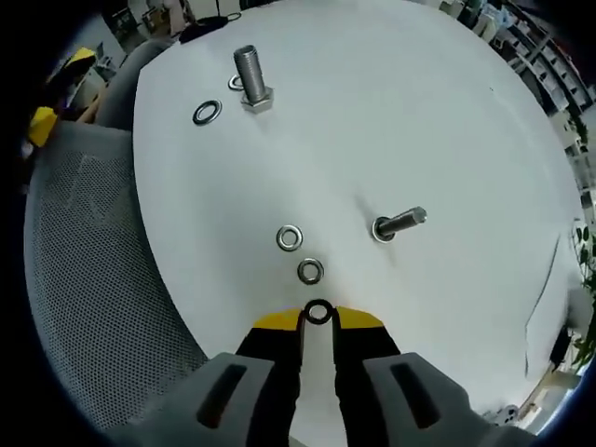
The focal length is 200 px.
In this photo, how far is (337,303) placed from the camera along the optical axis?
0.453ft

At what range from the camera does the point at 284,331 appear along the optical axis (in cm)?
7.7

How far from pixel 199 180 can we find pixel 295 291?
12.7cm

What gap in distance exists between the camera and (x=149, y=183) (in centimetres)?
15.6

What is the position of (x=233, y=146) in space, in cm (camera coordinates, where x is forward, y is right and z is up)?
(16.0, -7.0, 6.9)

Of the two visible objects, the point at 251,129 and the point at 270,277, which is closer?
the point at 270,277

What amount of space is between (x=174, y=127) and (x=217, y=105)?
0.191 ft

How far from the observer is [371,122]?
164 mm

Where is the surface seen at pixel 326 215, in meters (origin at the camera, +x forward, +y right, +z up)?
(0.149, 0.012, 0.005)

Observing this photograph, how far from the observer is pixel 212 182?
154mm

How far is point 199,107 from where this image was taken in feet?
0.56

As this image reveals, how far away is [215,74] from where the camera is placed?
181mm

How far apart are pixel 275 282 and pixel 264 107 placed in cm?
15.9

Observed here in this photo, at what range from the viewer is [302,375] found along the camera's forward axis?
0.13 meters

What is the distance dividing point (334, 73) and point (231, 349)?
0.30 metres
